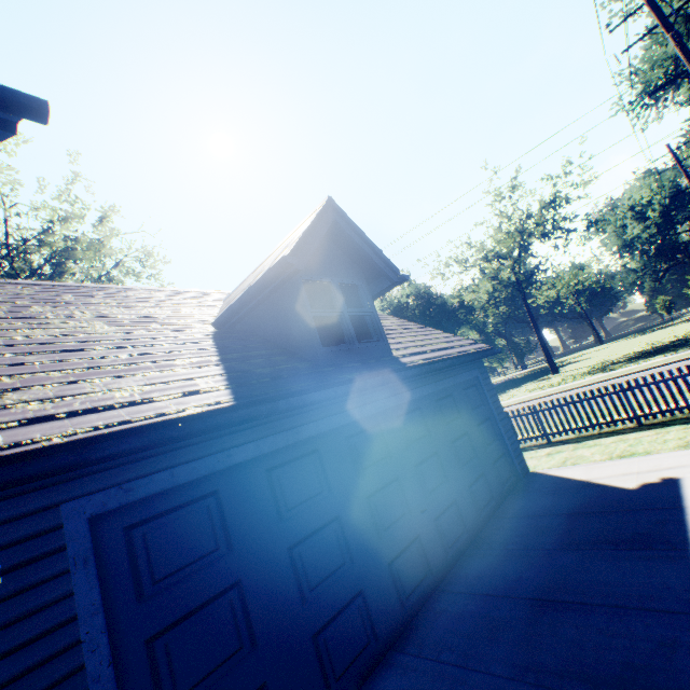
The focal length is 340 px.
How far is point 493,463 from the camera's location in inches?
322

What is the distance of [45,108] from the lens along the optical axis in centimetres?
348

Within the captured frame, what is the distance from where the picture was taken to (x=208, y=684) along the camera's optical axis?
3027 millimetres

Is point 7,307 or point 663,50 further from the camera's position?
point 663,50

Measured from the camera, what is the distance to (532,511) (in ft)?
22.6

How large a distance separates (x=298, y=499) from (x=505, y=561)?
3666mm

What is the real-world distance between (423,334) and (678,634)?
754 cm

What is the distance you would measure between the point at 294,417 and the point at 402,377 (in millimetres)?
2249

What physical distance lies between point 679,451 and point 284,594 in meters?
8.51

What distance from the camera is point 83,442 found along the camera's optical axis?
9.32 feet

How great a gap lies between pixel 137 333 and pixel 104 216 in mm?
25715

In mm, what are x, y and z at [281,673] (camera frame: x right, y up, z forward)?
(-631, -3286, 3453)

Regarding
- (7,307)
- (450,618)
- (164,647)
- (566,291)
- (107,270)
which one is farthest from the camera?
(566,291)

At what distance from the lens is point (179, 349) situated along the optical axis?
17.0 ft

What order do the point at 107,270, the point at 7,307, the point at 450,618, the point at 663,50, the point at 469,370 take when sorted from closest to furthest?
1. the point at 450,618
2. the point at 7,307
3. the point at 469,370
4. the point at 107,270
5. the point at 663,50

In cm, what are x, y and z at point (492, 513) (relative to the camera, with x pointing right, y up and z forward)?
(312, -357, 731)

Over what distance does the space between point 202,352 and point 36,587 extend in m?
3.23

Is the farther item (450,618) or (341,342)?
(341,342)

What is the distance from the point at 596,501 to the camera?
636cm

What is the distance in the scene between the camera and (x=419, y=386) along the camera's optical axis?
7.14 metres

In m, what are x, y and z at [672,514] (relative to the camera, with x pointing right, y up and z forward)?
(4.91, -2.55, 5.17)

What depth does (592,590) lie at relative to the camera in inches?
166
